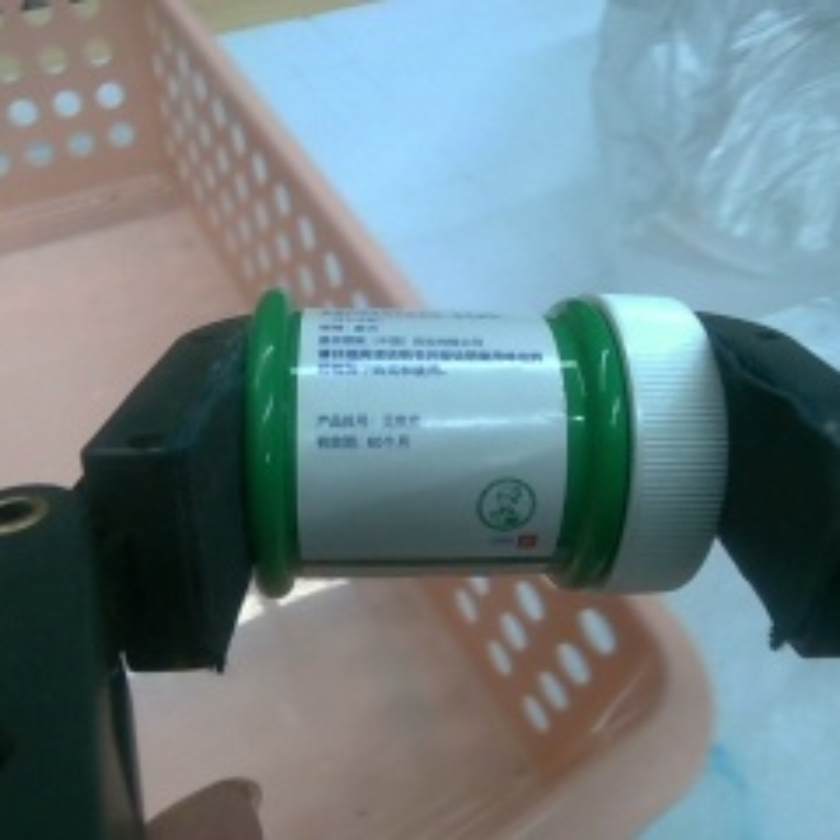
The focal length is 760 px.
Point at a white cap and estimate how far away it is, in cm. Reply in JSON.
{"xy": [677, 470], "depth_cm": 9.3}
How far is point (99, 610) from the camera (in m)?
0.06
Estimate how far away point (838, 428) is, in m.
0.08
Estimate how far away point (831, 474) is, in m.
0.08
